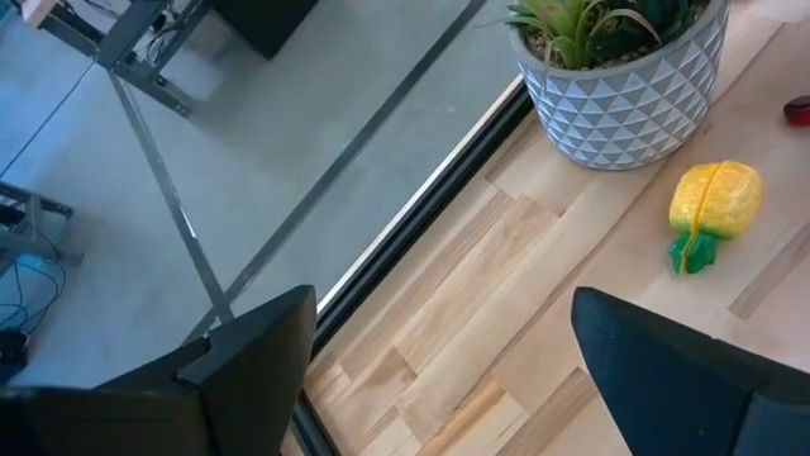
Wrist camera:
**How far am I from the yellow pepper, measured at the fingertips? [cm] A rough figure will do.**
25 cm

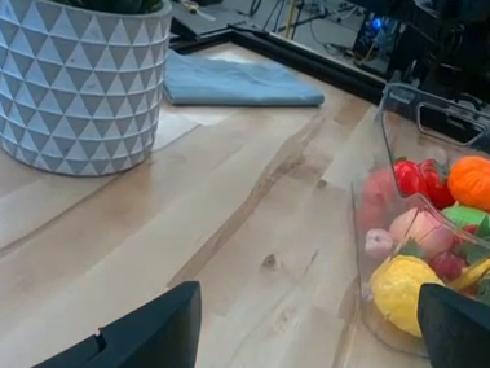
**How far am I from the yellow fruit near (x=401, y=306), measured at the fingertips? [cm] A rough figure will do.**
17 cm

